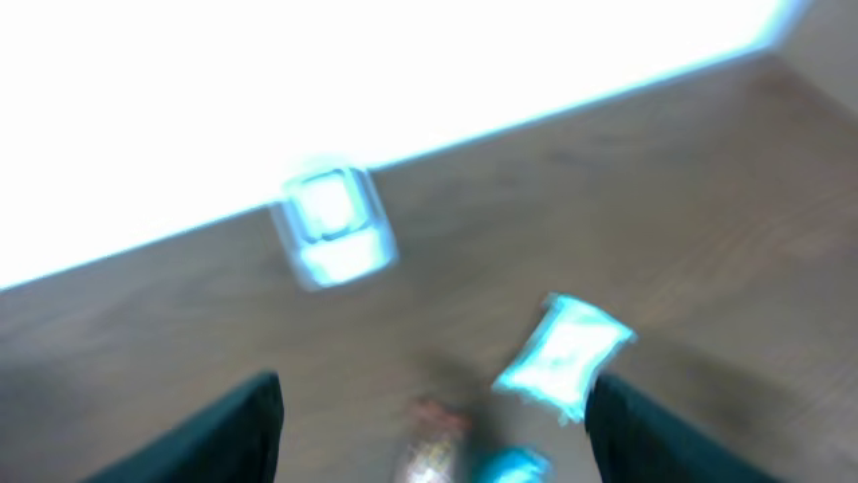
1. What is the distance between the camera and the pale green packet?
I'd estimate 19.4 in.
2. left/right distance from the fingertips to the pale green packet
6.5 in to the right.
